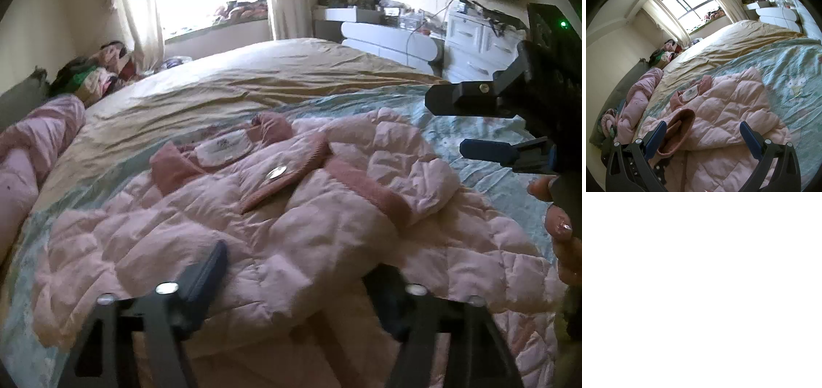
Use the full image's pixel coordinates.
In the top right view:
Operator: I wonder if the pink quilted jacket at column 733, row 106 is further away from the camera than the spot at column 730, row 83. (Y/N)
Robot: N
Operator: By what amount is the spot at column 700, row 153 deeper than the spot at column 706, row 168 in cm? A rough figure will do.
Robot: 4
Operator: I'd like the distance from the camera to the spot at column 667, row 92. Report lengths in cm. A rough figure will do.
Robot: 69
